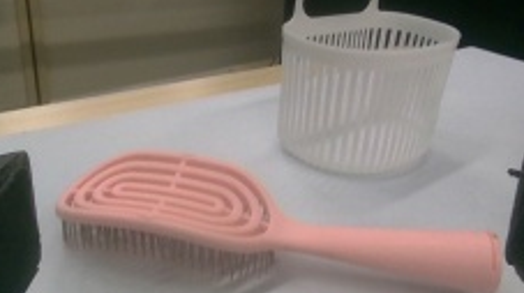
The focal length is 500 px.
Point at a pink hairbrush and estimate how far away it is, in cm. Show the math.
Location: (174, 206)
Edges: (70, 188), (499, 277)
Size in pixels = √((499 - 70)² + (277 - 188)²) = 438 px
True size ≈ 21.7 cm
Depth = focal length × true size / size in pixels = 500 × 21.7 / 438 = 24.8 cm
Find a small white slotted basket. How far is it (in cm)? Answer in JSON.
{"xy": [368, 61], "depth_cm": 30.9}
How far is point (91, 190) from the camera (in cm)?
27.3
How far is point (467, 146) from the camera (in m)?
0.41
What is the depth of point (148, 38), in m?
1.65
